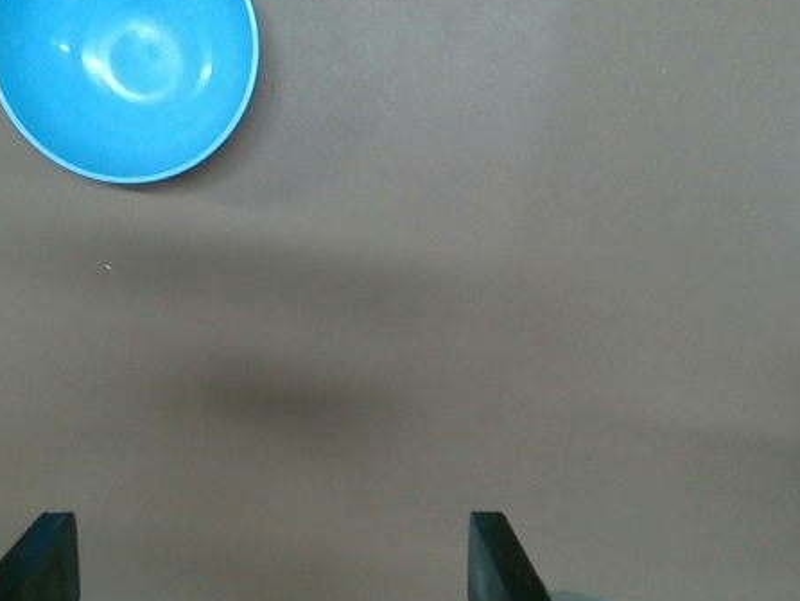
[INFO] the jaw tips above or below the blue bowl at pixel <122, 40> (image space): below
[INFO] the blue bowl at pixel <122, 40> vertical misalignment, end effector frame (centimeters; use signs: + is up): 16.7
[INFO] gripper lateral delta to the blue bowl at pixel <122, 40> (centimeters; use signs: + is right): -9.6
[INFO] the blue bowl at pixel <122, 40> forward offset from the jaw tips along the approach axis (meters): 0.226
